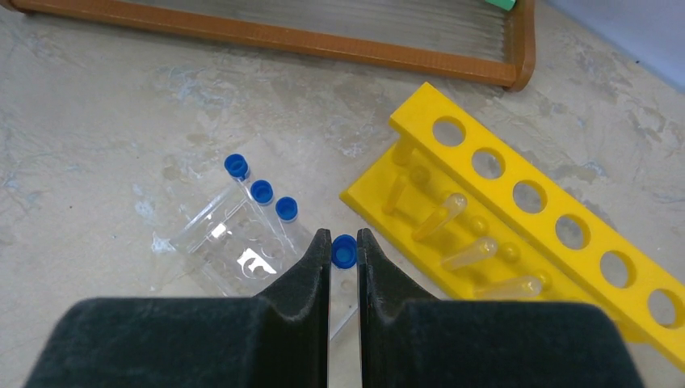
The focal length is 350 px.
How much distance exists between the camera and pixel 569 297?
0.27 meters

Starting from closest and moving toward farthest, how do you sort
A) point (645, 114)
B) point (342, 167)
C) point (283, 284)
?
point (283, 284) → point (342, 167) → point (645, 114)

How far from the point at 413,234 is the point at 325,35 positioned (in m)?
0.20

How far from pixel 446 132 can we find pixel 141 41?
12.09 inches

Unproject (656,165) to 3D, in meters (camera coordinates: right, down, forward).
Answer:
(0.293, -0.032, 0.328)

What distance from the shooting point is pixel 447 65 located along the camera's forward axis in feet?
1.05

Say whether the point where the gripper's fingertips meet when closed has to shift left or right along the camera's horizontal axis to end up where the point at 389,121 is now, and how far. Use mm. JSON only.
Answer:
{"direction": "right", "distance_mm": 28}

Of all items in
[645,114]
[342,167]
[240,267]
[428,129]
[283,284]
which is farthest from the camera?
[645,114]

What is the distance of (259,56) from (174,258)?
0.669ft

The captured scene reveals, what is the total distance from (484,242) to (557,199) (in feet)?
0.18

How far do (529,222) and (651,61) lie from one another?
318mm

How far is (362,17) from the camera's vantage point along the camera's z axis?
0.36 m

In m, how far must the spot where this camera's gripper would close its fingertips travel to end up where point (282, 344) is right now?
0.11

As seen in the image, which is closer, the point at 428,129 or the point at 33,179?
the point at 428,129

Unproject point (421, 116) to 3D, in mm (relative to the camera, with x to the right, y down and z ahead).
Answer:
(47, -53, 225)

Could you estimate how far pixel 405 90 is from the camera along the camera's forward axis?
1.106 feet

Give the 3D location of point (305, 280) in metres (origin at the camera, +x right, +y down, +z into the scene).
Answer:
(-0.011, 0.021, 0.089)

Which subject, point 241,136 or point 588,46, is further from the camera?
point 588,46

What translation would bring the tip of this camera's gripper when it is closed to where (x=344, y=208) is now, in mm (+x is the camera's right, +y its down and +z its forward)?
(-2, -7, 147)

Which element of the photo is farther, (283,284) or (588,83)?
(588,83)

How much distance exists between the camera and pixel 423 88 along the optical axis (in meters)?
0.23

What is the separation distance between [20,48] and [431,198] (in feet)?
1.33

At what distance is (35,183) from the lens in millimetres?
288

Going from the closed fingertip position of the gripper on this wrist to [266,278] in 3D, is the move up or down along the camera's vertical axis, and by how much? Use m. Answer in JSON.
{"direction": "down", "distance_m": 0.047}

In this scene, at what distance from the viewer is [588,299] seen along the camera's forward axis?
0.27m

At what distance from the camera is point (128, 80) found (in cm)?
32.3

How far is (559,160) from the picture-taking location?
32.4 centimetres
